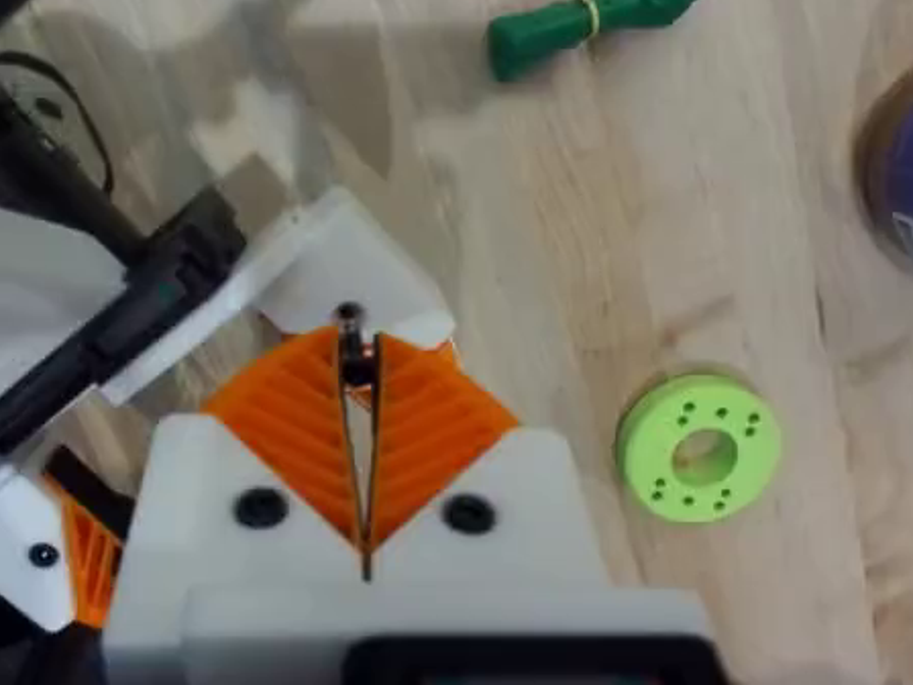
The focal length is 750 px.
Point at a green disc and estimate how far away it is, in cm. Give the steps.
Position in the image: (697, 443)
Edges: (629, 482), (769, 412)
Span in the image = sqrt((769 - 629)^2 + (482 - 412)^2) = 157 px
Actual span: about 8.5 cm
Depth = focal length * actual span / span in the image = 750 * 8.5 / 157 = 40.6 cm
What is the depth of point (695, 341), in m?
0.419
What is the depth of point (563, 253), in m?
0.401
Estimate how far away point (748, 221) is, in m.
0.398
